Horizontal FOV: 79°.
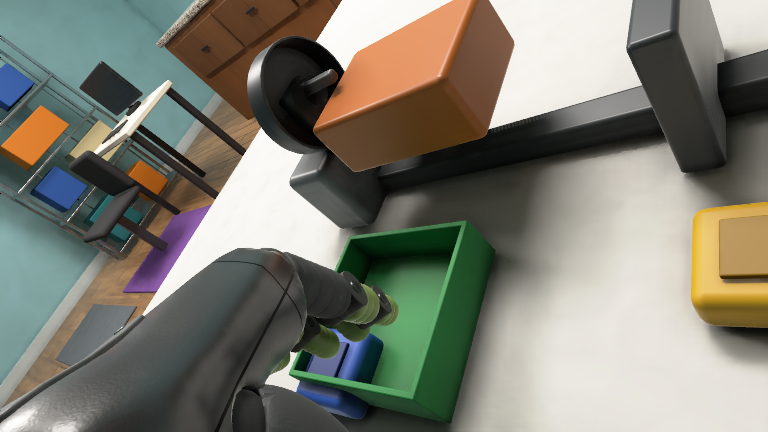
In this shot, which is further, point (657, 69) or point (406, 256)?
point (406, 256)

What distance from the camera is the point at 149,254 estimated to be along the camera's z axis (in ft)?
11.753

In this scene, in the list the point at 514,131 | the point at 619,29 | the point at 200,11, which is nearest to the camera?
the point at 514,131

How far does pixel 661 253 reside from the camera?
0.228m

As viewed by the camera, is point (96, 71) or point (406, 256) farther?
point (96, 71)

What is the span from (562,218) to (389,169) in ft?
0.555

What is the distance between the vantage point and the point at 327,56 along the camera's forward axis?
38.9 centimetres

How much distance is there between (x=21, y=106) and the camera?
3.647 m

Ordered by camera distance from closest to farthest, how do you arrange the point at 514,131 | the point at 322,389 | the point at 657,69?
the point at 657,69, the point at 322,389, the point at 514,131

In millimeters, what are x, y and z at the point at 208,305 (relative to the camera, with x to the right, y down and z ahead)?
(-39, 20, 104)

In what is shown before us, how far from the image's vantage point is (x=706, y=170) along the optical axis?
238 mm

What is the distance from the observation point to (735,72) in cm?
24.0

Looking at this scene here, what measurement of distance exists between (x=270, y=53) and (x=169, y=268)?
3062 millimetres

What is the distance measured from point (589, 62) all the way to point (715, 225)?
0.192 m

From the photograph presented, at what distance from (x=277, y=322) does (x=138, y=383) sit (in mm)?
40

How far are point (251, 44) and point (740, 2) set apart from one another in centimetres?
341.7

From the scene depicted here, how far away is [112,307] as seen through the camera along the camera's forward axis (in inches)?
133.97

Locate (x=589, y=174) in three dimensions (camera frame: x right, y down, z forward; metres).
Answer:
(0.125, -0.025, 0.286)

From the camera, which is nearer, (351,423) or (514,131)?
(351,423)

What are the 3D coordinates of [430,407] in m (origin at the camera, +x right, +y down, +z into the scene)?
(0.023, 0.097, 0.237)

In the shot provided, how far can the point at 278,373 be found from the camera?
368 mm

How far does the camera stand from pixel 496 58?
0.296 m

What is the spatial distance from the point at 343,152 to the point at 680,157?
20.7cm
